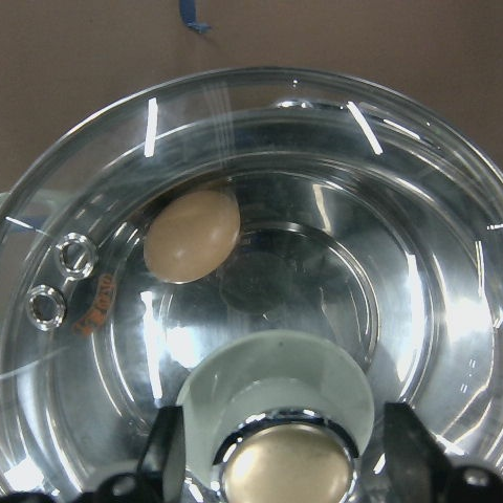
* **fingertips to the gold-tan knob near x=288, y=474:** 0.019 m
